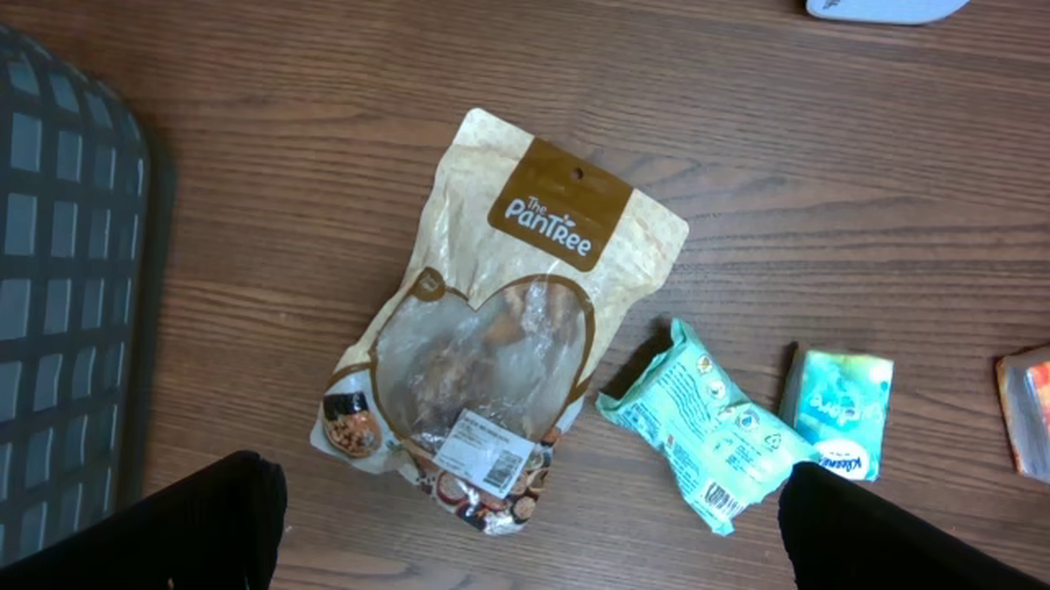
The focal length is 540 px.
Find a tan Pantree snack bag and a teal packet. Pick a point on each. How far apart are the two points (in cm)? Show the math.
Tan Pantree snack bag: pixel (548, 245), depth ≈ 30.5 cm
Teal packet: pixel (727, 443), depth ≈ 31.0 cm
Offset across the image ≈ 15.6 cm
Depth offset = 31.0 - 30.5 = 0.5 cm
Distance = √(offset across the image² + depth offset²) = √(15.6² + 0.5²) = 15.6 cm
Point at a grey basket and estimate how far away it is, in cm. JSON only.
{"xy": [74, 148], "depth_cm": 24.8}
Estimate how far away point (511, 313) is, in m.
0.311
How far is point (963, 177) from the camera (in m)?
0.329
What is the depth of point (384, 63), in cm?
33.9
